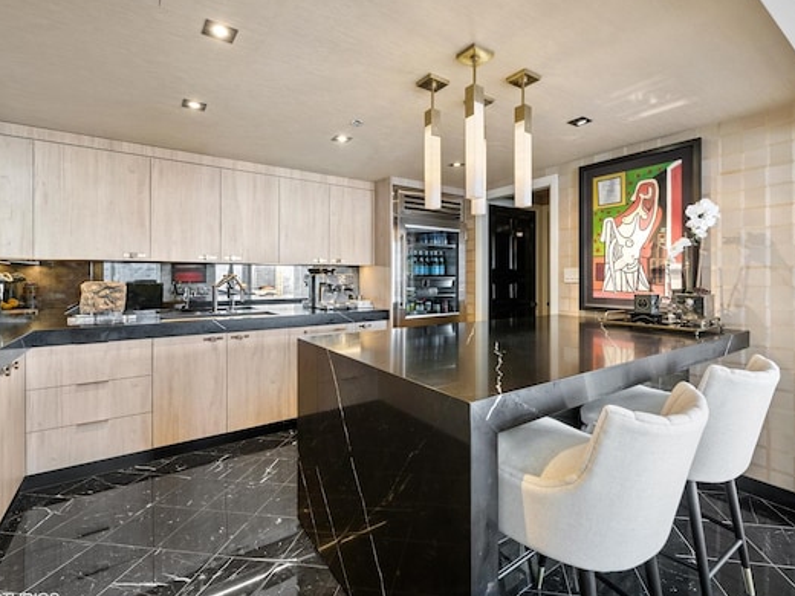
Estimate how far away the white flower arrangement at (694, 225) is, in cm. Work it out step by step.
Endpoints: (713, 200), (669, 255)
Physical size ≈ 40.6 cm
Size in pixels = √((713 - 669)² + (255 - 200)²) = 70 px
Focal length ≈ 420 px
Distance = focal length · physical size / size in pixels = 420 · 40.6 / 70 = 243.6 cm
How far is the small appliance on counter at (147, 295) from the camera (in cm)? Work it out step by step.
Endpoints: (126, 294), (163, 294)
Physical size ≈ 30.6 cm
Size in pixels = 163 - 126 = 37 px
Distance = focal length · physical size / size in pixels = 420 · 30.6 / 37 = 347.4 cm
